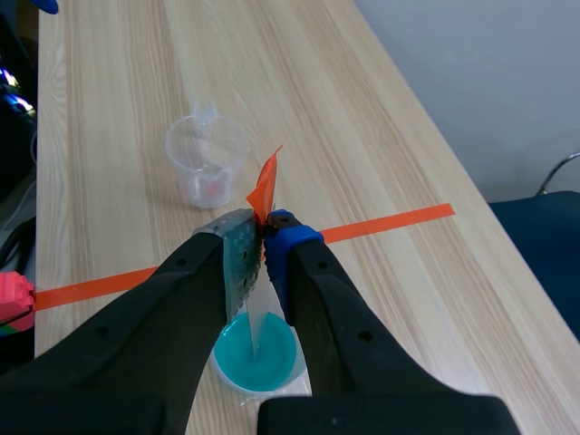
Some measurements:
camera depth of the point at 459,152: 1.107 m.
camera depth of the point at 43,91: 0.505 m.
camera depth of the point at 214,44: 0.612 m.
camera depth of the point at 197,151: 0.487 m.
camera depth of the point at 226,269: 0.104 m.
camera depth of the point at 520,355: 0.424 m.
